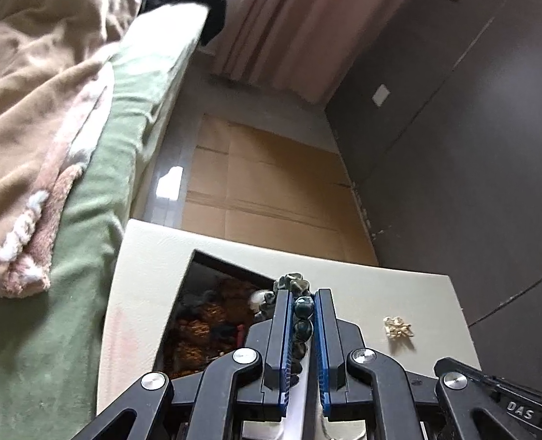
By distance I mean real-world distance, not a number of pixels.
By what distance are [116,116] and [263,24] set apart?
1.135 metres

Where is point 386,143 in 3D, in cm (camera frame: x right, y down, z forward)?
(46.0, -31.4, 111.1)

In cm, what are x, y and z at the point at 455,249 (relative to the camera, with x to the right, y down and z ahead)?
(52.6, 8.5, 73.1)

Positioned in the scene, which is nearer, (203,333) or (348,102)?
(203,333)

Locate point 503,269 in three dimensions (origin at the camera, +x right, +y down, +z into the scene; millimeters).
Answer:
(578, 127, 573)

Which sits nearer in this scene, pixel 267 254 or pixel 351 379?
pixel 351 379

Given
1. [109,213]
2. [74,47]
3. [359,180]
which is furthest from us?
[359,180]

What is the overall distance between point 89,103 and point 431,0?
1387 millimetres

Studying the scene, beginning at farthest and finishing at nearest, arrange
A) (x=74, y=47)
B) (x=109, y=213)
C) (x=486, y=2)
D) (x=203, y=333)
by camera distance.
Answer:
(x=486, y=2) > (x=74, y=47) > (x=109, y=213) > (x=203, y=333)

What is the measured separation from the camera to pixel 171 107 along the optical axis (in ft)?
2.558

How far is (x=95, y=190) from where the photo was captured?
269 millimetres

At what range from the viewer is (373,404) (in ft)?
0.201

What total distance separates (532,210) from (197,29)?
1018 millimetres

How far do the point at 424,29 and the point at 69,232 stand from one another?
1373 millimetres

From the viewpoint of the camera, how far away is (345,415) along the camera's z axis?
0.211 ft

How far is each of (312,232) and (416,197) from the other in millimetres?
377

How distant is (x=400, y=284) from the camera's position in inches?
13.70

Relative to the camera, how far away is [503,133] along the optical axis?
618 mm

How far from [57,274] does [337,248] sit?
0.904 meters

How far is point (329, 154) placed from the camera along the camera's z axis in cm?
138.5

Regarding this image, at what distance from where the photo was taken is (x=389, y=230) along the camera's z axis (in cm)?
101.3

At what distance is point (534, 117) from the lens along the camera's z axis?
1.710 feet

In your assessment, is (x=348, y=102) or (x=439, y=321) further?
(x=348, y=102)
